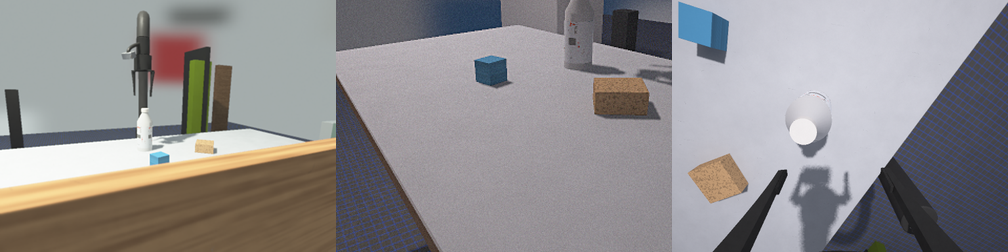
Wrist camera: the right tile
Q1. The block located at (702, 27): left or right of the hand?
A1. left

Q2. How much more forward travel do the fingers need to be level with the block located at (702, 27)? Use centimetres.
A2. 17.8

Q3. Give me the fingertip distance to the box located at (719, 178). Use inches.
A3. 12.8

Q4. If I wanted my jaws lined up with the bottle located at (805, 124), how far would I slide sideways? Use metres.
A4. 0.030 to the left

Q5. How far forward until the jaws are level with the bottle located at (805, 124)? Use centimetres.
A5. 5.0

